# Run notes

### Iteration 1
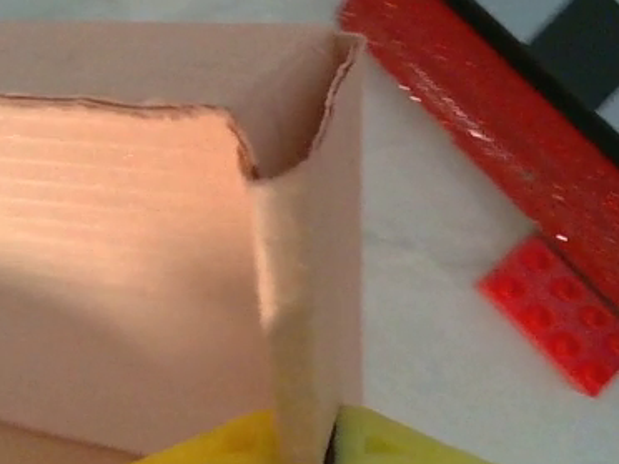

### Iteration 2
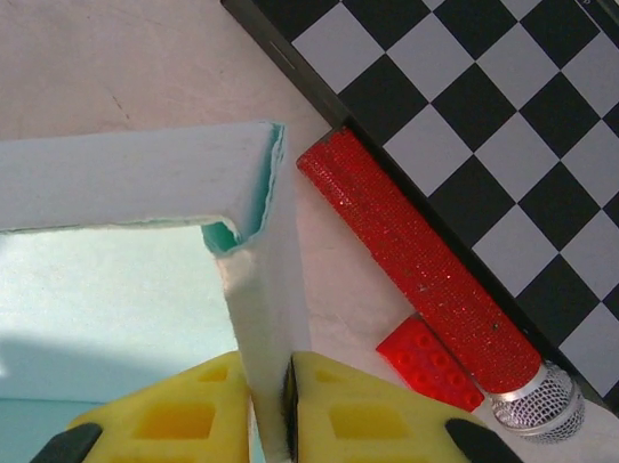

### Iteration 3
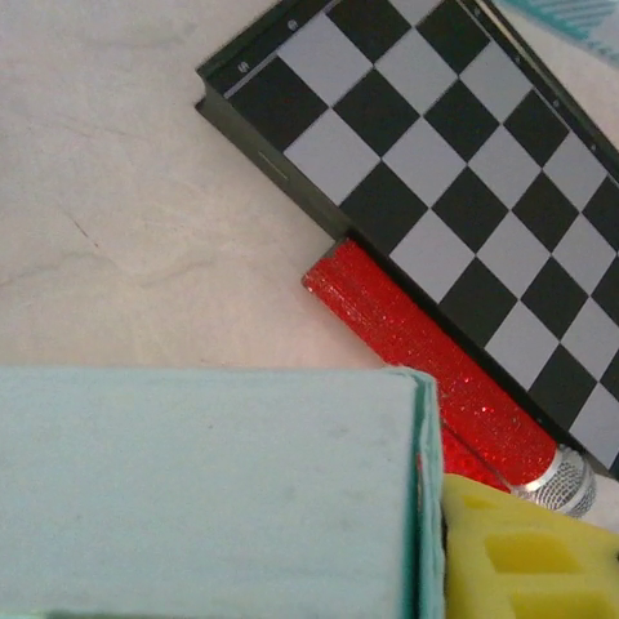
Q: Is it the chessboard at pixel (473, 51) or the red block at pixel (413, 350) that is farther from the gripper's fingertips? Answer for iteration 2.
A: the chessboard
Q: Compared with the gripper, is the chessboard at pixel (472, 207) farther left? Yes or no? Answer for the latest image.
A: no
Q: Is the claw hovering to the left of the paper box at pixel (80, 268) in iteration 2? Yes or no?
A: no
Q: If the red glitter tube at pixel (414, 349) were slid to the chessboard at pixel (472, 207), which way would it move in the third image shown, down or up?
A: up
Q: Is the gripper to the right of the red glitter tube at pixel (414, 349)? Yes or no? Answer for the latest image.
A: no
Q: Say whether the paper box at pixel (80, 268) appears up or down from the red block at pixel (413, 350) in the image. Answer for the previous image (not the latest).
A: up
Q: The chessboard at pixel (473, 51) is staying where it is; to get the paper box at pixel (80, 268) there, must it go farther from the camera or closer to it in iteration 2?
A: farther
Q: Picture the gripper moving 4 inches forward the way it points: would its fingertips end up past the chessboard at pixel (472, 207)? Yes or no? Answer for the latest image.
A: no
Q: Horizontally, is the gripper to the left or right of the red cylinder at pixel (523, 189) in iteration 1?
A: left
